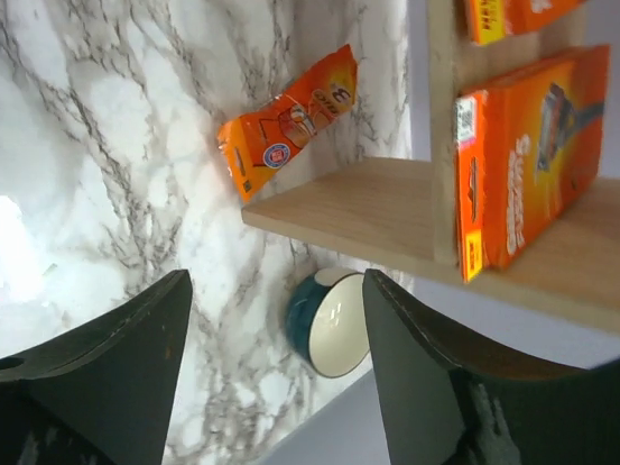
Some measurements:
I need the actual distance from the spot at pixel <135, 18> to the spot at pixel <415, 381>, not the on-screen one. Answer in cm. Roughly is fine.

around 33 centimetres

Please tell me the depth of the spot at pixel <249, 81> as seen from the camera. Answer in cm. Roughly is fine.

around 39 centimetres

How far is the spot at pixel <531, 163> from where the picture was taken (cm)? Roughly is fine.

around 26 centimetres

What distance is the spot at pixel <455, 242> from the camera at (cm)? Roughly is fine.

around 24 centimetres

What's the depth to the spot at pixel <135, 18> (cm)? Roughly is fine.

around 31 centimetres

